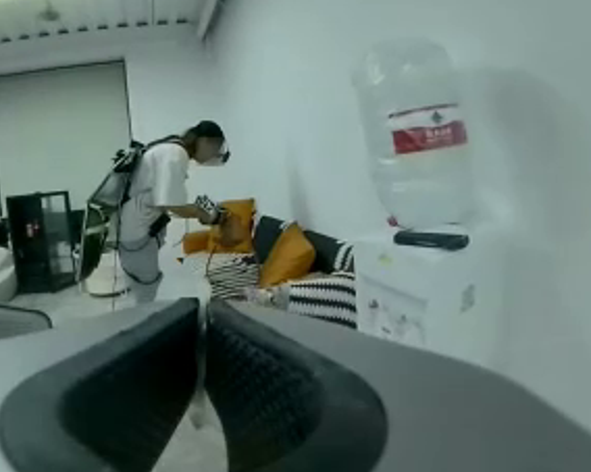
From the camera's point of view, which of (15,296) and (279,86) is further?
(15,296)

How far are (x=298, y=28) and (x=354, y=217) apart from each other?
3.361 ft

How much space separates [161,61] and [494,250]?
3364 mm

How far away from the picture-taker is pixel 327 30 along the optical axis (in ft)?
4.126

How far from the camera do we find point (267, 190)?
2392 mm

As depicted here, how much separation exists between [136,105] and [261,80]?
1.643 metres

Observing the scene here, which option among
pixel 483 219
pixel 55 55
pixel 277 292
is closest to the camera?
pixel 483 219

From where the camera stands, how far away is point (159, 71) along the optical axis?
9.257 ft

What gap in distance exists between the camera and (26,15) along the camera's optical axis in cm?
173.2

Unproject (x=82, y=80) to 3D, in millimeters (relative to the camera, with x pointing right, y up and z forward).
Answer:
(-2290, 1614, 2597)

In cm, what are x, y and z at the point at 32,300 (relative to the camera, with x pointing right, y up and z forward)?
(-237.8, -77.5, 239.9)

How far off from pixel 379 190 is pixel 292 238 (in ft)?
2.943

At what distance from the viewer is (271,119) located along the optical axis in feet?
6.710

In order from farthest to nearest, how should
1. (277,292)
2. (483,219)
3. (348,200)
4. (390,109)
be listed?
1. (348,200)
2. (277,292)
3. (483,219)
4. (390,109)

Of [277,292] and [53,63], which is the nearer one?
[277,292]

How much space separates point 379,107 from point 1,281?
10.917 feet

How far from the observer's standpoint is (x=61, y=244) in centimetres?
262.6

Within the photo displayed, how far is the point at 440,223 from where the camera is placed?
0.791 meters

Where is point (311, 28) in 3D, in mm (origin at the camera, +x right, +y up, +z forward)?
(125, 1010, 1363)

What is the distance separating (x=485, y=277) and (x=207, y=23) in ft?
10.352

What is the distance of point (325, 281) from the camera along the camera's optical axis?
1.361 metres

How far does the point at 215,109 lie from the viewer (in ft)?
10.183

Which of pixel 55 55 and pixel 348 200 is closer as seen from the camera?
pixel 348 200
